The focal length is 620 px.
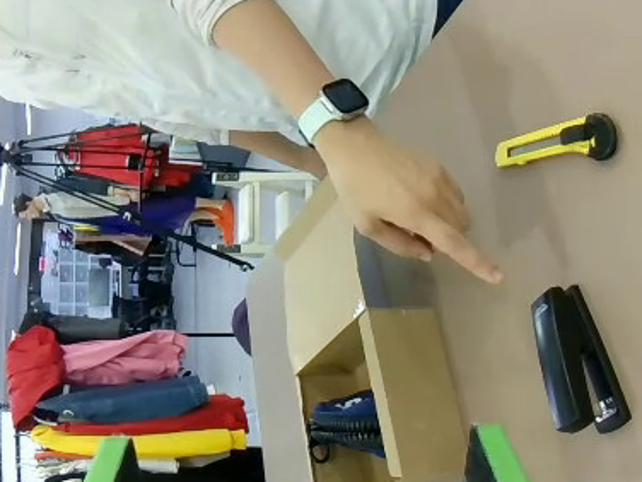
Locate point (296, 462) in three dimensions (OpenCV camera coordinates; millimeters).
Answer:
(-42, 396, 1059)

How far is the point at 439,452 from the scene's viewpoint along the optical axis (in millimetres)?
595

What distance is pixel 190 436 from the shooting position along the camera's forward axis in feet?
6.798

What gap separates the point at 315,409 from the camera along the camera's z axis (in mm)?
815

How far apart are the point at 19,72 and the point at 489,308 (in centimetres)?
66.3

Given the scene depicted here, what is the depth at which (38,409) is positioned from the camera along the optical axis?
2053 millimetres

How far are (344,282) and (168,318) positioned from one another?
583.0 cm

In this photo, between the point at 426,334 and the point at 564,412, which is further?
the point at 426,334

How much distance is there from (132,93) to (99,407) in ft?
5.217

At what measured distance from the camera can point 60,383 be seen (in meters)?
2.143

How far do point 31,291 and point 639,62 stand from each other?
235.13 inches

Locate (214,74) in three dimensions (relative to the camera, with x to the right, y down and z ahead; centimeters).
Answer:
(-13.7, -21.8, 77.8)

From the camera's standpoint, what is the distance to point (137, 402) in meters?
2.110

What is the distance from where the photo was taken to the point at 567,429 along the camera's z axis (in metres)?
0.425

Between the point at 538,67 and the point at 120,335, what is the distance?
216.7cm

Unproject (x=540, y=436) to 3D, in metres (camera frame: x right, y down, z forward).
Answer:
(0.197, 0.172, 0.508)

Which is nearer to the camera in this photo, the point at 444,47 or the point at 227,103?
the point at 444,47

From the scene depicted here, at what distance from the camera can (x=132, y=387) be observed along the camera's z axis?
2204 millimetres

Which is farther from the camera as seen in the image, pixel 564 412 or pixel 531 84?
pixel 531 84

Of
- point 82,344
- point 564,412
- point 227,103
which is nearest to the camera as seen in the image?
point 564,412

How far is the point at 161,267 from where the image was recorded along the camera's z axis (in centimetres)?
619.4

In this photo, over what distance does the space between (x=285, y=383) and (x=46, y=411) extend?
1.366 metres

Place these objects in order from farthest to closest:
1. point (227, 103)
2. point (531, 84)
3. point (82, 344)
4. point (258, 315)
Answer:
1. point (82, 344)
2. point (258, 315)
3. point (227, 103)
4. point (531, 84)
